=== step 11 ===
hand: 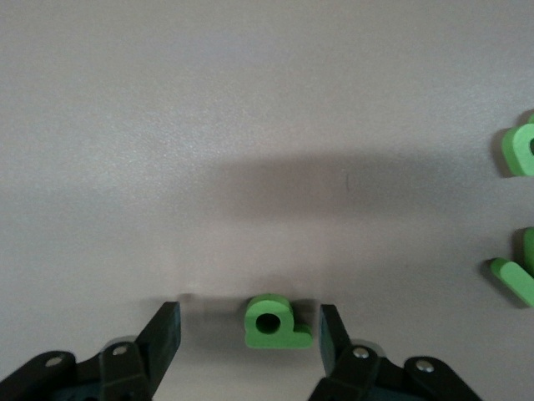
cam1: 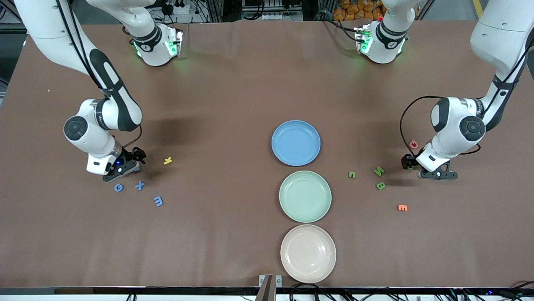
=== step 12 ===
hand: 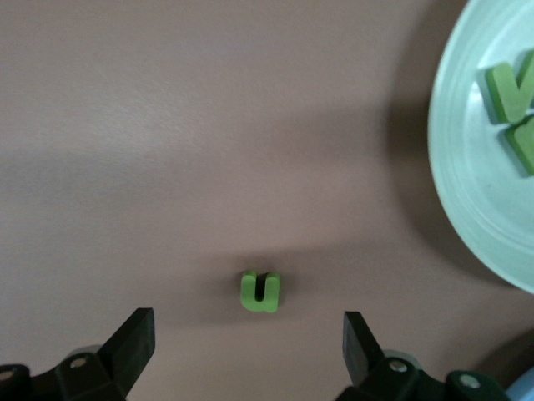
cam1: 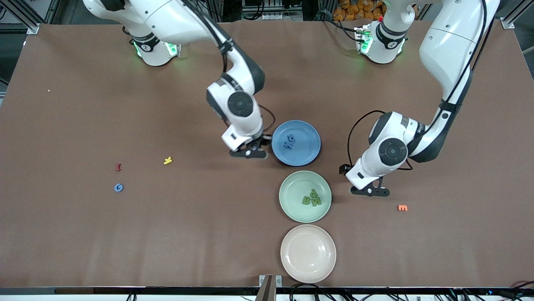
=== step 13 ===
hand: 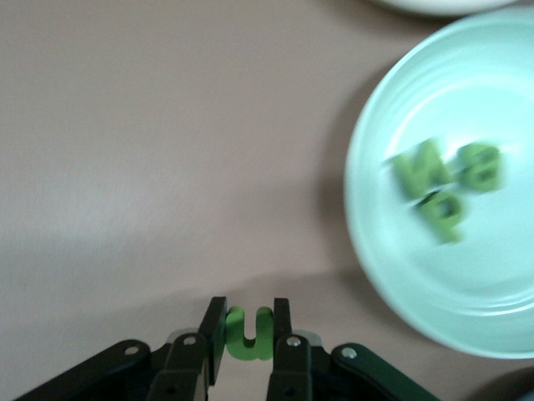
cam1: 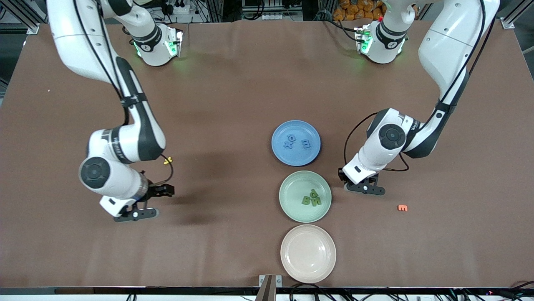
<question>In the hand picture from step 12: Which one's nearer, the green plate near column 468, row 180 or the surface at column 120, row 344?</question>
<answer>surface at column 120, row 344</answer>
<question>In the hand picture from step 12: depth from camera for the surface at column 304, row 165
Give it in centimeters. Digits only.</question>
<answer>18.9</answer>
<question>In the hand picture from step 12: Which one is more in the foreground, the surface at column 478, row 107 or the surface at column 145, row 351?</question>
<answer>surface at column 145, row 351</answer>
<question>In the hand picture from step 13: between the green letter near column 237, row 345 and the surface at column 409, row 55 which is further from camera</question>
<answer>surface at column 409, row 55</answer>
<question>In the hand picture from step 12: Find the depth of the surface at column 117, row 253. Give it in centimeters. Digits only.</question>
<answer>20.6</answer>
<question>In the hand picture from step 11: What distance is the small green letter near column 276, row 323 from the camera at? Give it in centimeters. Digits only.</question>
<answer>16.0</answer>
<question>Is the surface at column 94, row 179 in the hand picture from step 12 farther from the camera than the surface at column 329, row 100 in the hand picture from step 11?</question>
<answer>Yep</answer>
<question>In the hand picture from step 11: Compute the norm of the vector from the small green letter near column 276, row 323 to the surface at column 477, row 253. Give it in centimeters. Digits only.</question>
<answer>10.3</answer>
